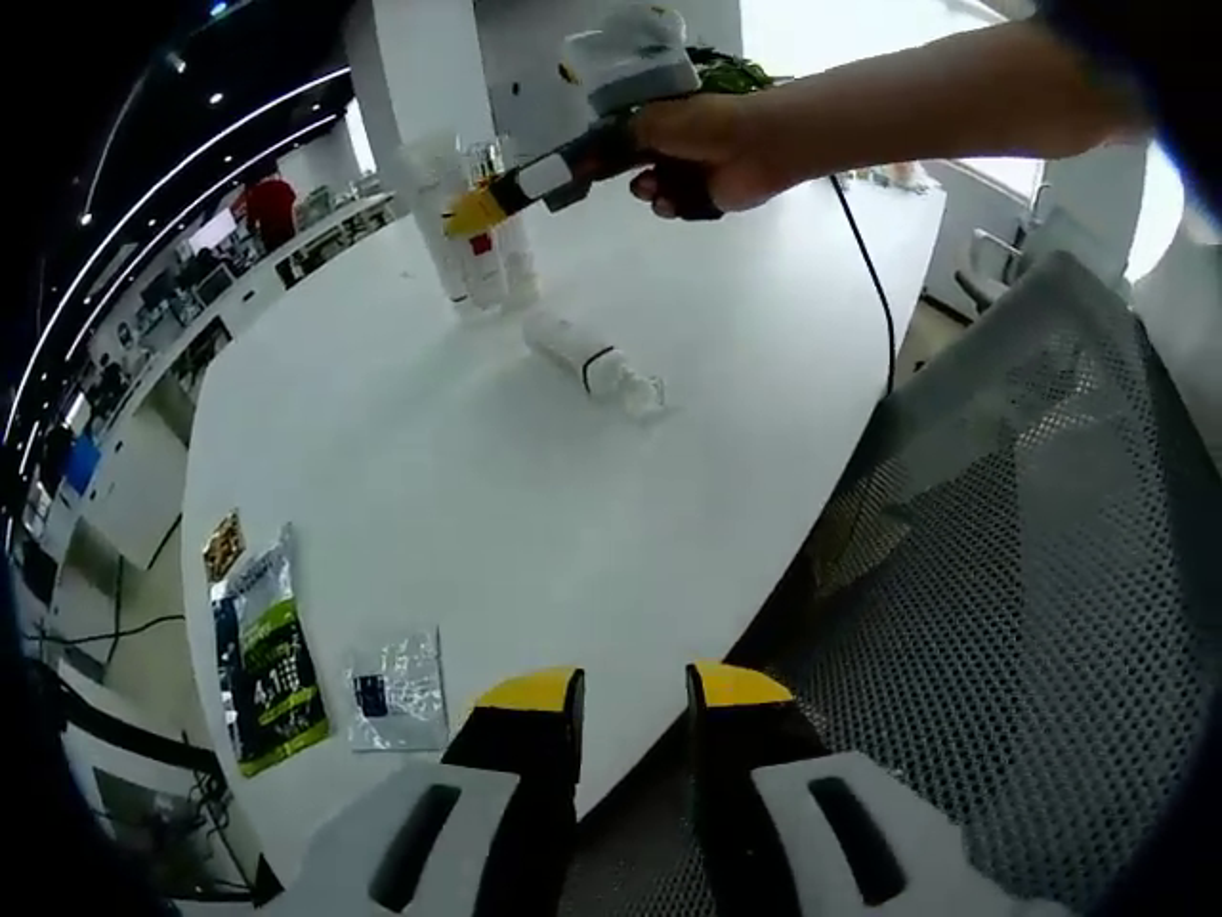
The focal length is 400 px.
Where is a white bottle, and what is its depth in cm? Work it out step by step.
Pixel: (583, 354)
Edge pixels: (579, 383), (607, 344)
Size in pixels = sqrt((607 - 579)^2 + (383 - 344)^2) = 48 px
True size ≈ 3.0 cm
Distance from the camera = focal length * true size / size in pixels = 400 * 3.0 / 48 = 25.0 cm
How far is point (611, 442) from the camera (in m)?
0.235
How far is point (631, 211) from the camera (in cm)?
49.7
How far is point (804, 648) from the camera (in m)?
0.164
